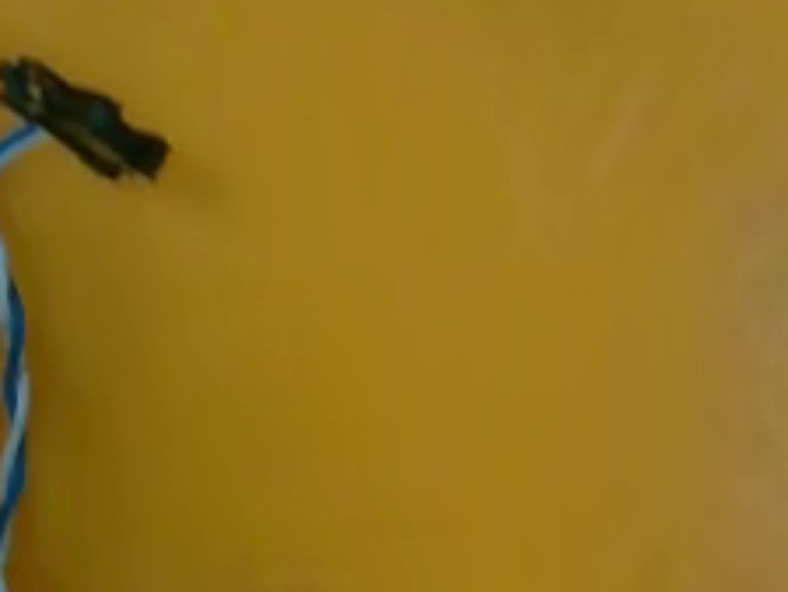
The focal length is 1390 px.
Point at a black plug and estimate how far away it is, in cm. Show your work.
Pixel: (78, 120)
Edges: (5, 64), (155, 173)
Span in the image = √((155 − 5)² + (173 − 64)²) = 185 px
Actual span ≈ 1.6 cm
Depth = focal length × actual span / span in the image = 1390 × 1.6 / 185 = 12.0 cm
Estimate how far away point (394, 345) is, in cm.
12.9
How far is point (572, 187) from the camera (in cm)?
12.5
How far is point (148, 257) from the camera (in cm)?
12.6
